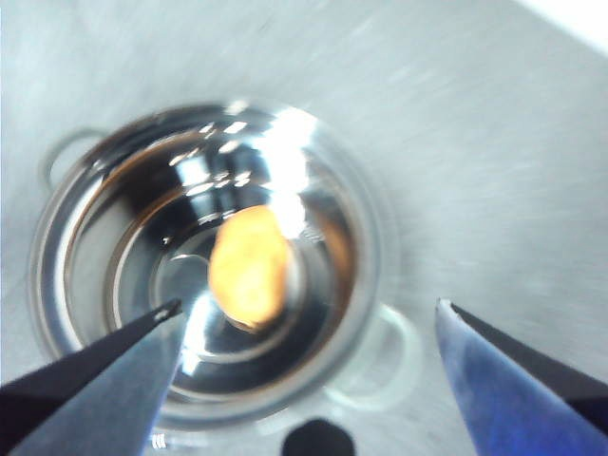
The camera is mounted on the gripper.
Where's the pot at <57, 286> relative to the claw, left or right?
Left, as far as I can tell.
The gripper needs to line up with the orange-brown potato at <249, 267>; what side-to-side move does that take, in cm?
About 4.5 cm to the left.
Compute the depth of the orange-brown potato at <249, 267> in camera coordinates. I need it in cm.
Depth: 31.3 cm.
Along the direction of approach, how far does the pot at <57, 286> lie ahead of the tips, in cm?
13.4 cm ahead.
